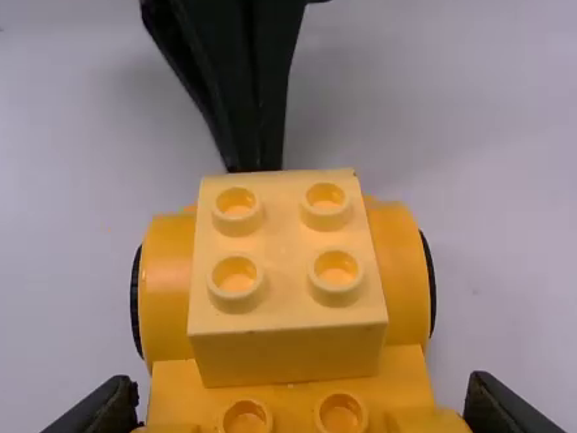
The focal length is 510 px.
To aim directly at the yellow block near (288, 301), the end effector must shift, in its own camera frame, up.
Relative to the jaws, the side-to-side position of the yellow block near (288, 301) is 0.1 inches to the left.
